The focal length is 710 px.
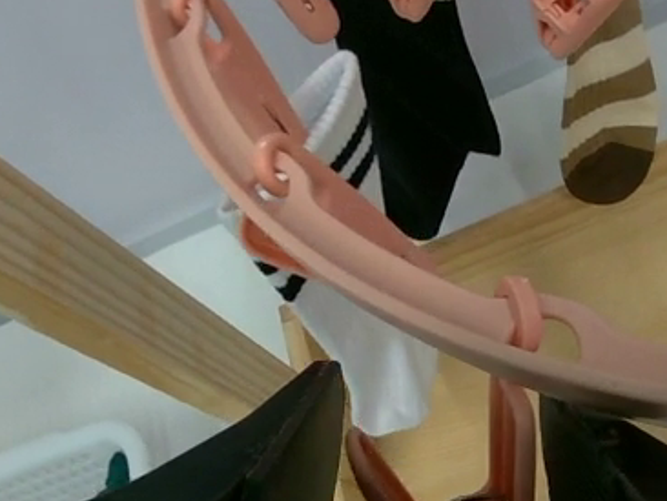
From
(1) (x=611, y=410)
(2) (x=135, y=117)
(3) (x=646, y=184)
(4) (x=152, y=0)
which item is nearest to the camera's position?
(1) (x=611, y=410)

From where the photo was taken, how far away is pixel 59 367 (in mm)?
680

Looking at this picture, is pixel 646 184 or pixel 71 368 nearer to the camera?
pixel 646 184

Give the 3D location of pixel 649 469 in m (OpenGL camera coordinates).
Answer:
(0.039, -0.027, -0.083)

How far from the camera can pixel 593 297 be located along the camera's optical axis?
1.646 feet

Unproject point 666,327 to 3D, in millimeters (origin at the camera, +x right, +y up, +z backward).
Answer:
(232, -53, -471)

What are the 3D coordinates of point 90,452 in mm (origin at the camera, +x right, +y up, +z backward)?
(-164, -137, -500)

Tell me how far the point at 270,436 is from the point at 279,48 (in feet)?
1.656

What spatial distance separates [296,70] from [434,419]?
300 millimetres

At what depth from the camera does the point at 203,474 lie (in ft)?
0.296

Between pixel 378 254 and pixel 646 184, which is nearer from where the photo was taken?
pixel 378 254

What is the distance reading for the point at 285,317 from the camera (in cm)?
54.3

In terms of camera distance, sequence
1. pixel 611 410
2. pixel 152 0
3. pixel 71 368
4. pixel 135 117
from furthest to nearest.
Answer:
pixel 71 368 > pixel 135 117 > pixel 152 0 > pixel 611 410

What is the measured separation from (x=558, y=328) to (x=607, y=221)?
452 mm

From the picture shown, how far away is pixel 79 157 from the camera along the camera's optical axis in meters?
0.620

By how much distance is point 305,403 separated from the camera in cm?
11.8

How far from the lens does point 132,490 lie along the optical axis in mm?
87

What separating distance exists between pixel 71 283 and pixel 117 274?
0.031 m

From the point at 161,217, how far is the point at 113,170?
0.075 m

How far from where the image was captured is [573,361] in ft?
0.337

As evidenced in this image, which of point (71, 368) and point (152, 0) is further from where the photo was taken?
point (71, 368)

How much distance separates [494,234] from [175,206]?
320 millimetres

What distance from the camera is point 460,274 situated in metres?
0.541
